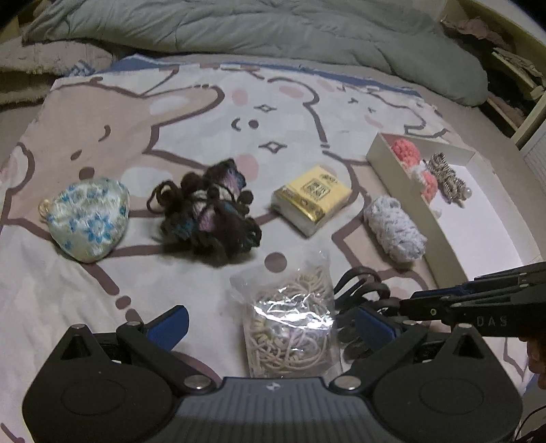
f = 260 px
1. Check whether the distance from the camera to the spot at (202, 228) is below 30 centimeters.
yes
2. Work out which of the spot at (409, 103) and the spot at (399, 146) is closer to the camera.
the spot at (399, 146)
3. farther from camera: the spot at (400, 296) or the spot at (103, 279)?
the spot at (400, 296)
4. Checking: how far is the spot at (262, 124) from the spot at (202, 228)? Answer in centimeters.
approximately 21.6 centimeters
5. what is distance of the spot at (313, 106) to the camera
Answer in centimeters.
approximately 39.7 centimeters
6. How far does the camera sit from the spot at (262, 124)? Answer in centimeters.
approximately 33.6 centimeters
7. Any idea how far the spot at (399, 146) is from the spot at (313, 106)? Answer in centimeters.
approximately 17.4 centimeters
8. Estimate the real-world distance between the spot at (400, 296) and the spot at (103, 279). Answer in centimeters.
approximately 29.5 centimeters
